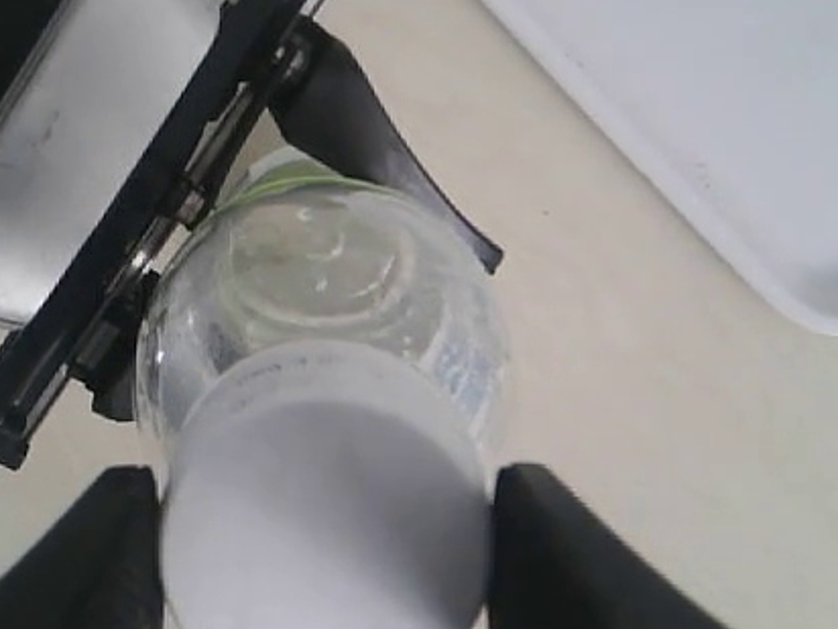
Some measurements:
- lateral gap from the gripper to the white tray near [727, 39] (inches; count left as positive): -5.3
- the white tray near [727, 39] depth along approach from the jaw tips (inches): 9.1
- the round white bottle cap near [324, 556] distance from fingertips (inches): 0.3
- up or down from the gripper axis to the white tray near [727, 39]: up
